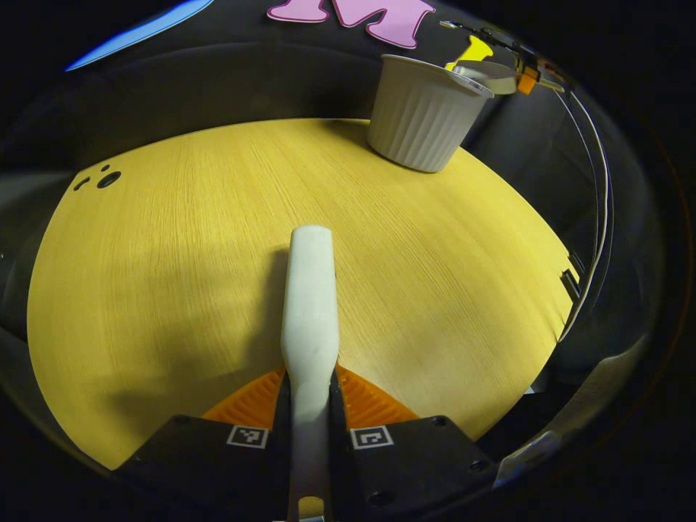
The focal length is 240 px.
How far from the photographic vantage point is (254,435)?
0.056 meters

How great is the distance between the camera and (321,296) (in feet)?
0.447

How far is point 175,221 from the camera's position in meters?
0.195

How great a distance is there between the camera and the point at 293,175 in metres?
0.282

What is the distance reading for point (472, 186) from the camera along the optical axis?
41.4cm

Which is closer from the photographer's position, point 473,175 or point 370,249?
point 370,249

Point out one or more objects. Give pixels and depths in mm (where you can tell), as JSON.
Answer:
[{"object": "wood desktop", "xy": [170, 254], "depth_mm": 174}, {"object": "dustpan", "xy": [485, 75]}, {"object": "broom", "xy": [310, 304], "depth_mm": 130}]

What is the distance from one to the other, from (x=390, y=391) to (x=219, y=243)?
0.714 ft

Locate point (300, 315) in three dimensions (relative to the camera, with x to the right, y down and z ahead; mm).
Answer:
(-26, 35, 125)

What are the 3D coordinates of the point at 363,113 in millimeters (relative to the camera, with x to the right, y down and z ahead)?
(55, -391, 444)

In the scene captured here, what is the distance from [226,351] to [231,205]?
0.573 feet

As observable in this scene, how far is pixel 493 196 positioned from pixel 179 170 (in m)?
0.590

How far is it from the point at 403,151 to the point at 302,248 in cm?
29.9

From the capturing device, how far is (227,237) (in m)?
0.203

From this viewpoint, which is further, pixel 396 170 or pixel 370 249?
pixel 396 170

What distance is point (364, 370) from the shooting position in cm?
17.0

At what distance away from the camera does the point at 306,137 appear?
356mm

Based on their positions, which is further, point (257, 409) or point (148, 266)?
point (148, 266)
